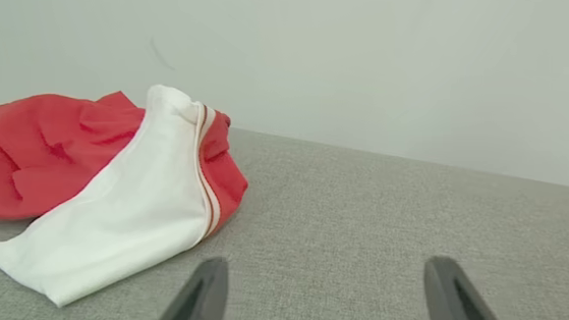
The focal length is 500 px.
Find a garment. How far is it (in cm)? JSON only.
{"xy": [159, 200], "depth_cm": 25.7}
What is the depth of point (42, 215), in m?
0.273
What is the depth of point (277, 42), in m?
0.580
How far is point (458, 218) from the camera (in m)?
0.342
